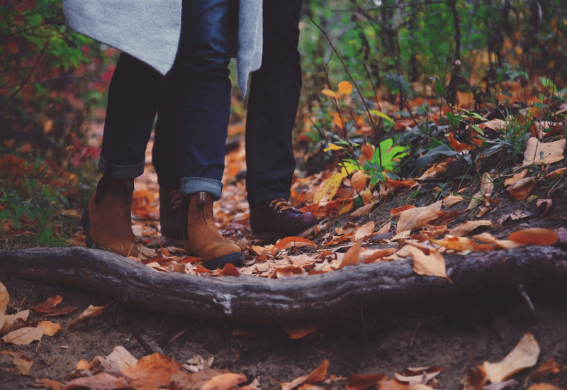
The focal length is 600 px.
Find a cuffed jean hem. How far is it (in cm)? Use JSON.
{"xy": [121, 169], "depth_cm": 148.2}
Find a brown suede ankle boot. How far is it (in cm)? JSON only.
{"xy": [110, 217], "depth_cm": 150.7}
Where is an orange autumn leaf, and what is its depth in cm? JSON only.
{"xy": [535, 237], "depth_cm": 106.7}
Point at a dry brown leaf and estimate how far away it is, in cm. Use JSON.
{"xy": [514, 360], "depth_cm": 99.5}
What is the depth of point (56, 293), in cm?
128.1
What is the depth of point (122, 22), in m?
1.378
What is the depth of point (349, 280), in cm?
112.0
